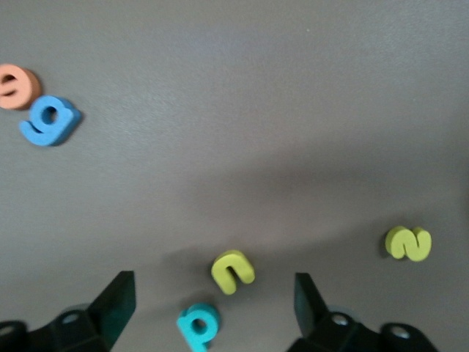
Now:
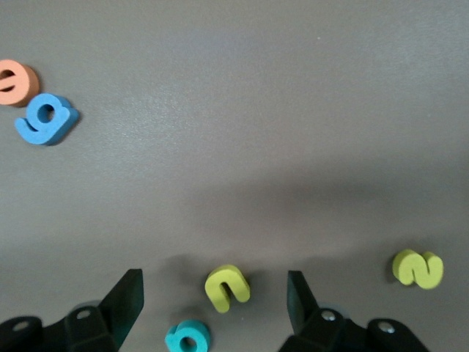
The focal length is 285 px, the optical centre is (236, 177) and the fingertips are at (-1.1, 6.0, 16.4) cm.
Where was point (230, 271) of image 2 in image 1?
[234, 255]
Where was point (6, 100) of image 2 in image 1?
[9, 104]
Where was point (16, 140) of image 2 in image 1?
[21, 142]
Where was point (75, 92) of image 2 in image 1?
[75, 93]
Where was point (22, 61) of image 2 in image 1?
[22, 65]
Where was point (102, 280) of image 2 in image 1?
[113, 272]
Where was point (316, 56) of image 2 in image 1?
[306, 47]
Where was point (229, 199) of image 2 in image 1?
[230, 187]
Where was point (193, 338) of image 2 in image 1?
[203, 319]
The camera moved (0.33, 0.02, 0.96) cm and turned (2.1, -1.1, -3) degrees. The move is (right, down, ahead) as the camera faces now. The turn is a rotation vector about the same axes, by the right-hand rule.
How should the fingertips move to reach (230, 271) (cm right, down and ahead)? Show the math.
Match in image 1: (234, 255)
Lens distortion: small
Corrected for the turn = (234, 255) rotated by (-2.1, 1.1, 3) degrees = (235, 266)
Disparity in x = 235 - 230 = 5 px, too small to triangulate
Depth by eye: about 16.9 cm
Right of the camera = (x - centre x) * depth / focal length = (230 - 236) * 16.9 / 285 = -0.4 cm
Down from the camera = (y - centre y) * depth / focal length = (271 - 177) * 16.9 / 285 = 5.6 cm
From the fingertips = (right, down, depth) - fingertips = (-0.4, 5.6, 16.9) - (-1.1, 6.0, 16.4) = (0.7, -0.4, 0.5) cm
Would the fingertips close on that exact spot? maybe
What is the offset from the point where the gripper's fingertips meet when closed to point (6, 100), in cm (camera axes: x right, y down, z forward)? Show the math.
Match in image 1: (9, 104)
Lens distortion: small
Corrected for the turn = (9, 104) rotated by (-2.1, 1.1, 3) degrees = (24, 105)
Disparity in x = 24 - 6 = 18 px
Pixels from centre = 24 - 236 = -212 px
Depth = (focal length * move right - pixels from centre * move ahead) / disparity = (285 * 0.33 - (-212) * 0.96) / 18 = (94.05 - (-203.52)) / 18 = 297.57 / 18 = 16.5 cm
Right of the camera: about -13.5 cm
Down from the camera: about -4.5 cm
From the fingertips = (right, down, depth) - fingertips = (-13.5, -4.5, 16.5) - (-1.1, 6.0, 16.4) = (-12.4, -10.5, 0.1) cm
Would the fingertips close on that exact spot? no
